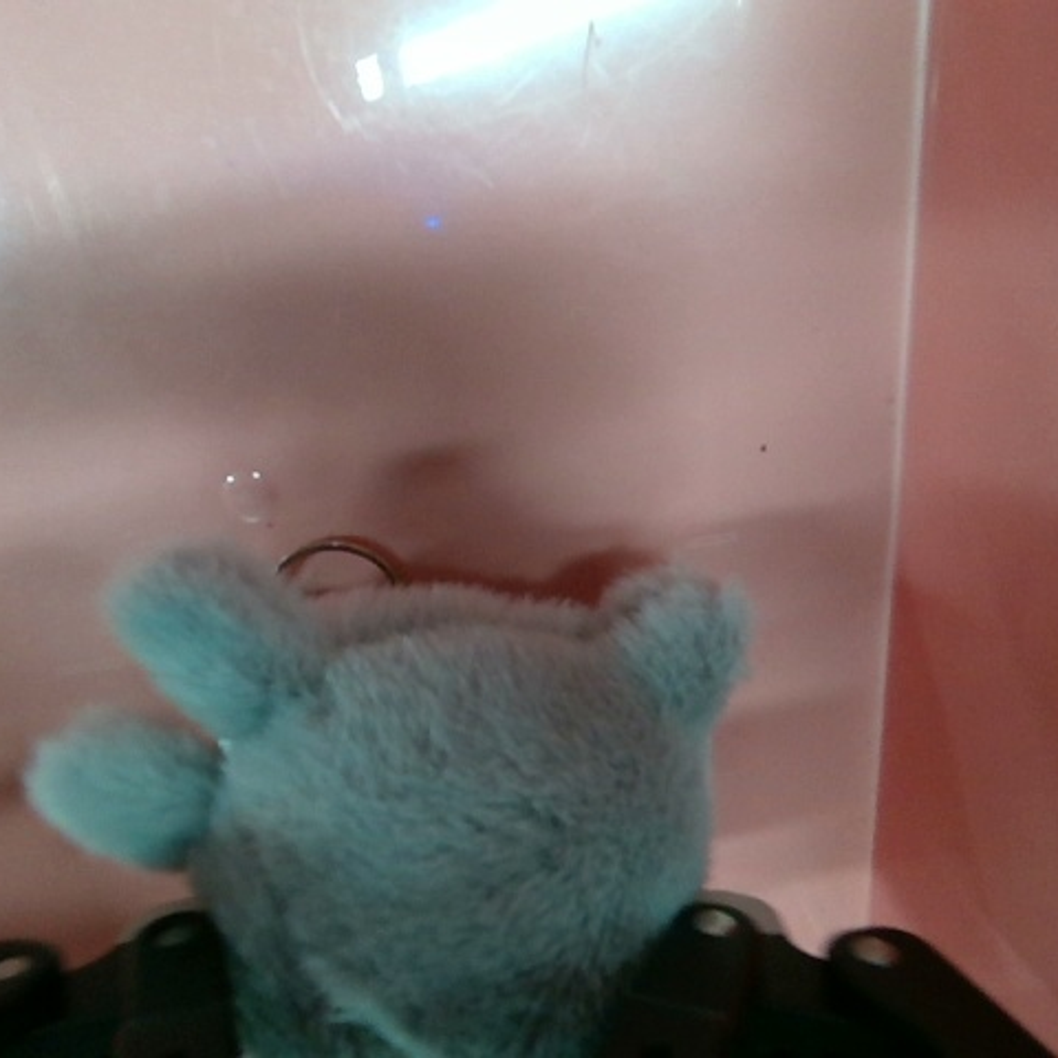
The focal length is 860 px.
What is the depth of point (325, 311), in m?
0.129
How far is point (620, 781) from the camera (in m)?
0.106
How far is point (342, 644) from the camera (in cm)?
11.2
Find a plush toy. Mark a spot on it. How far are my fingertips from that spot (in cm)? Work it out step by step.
Where the fingertips would meet: at (466, 843), depth ≈ 16.4 cm
Plush toy: at (437, 816), depth ≈ 10.0 cm
Ahead = object depth - fingertip depth = 10.0 - 16.4 = -6.4 cm
Right of the fingertips ≈ 0.1 cm
Down from the fingertips ≈ -2.6 cm
Distance = √(ahead² + right² + down²) = √((-6.4)² + 0.1² + (-2.6)²) = 6.9 cm
